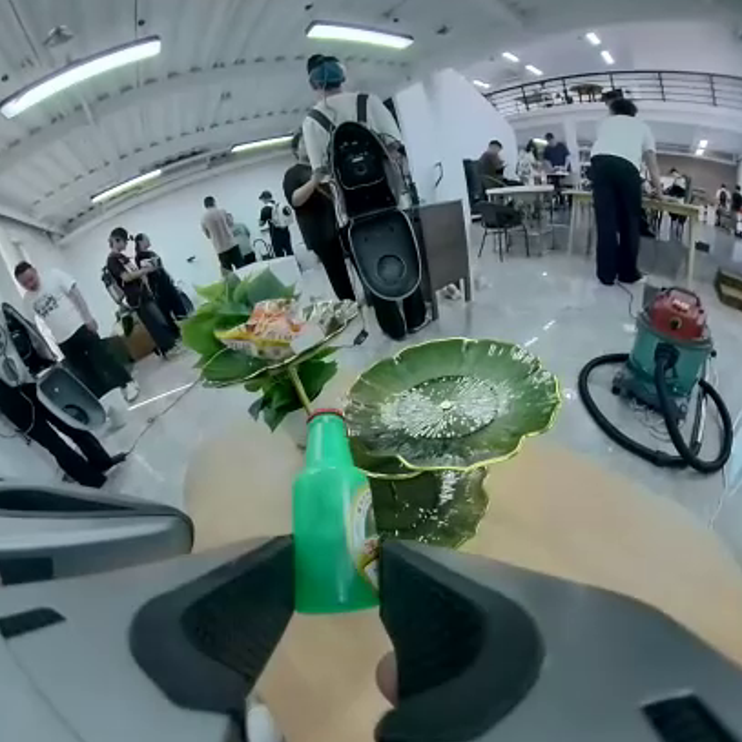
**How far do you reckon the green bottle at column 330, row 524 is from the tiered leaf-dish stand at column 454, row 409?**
203mm

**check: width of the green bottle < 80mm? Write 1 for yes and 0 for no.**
1

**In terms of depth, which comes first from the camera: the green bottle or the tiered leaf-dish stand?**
The green bottle

